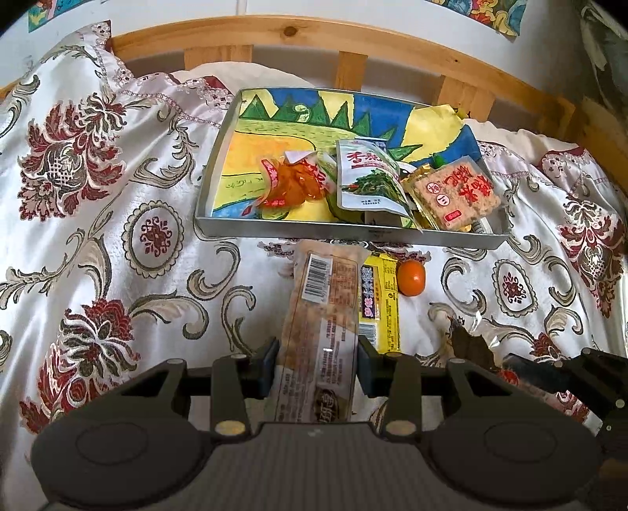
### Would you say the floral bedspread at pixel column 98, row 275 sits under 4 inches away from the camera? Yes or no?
No.

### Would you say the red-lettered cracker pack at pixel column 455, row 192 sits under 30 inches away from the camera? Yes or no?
Yes.

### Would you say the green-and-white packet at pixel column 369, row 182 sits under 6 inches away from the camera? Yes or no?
No.

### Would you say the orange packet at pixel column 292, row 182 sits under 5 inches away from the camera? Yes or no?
No.

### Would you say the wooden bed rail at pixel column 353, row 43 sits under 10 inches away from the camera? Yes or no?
No.

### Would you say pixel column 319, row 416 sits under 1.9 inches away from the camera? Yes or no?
No.

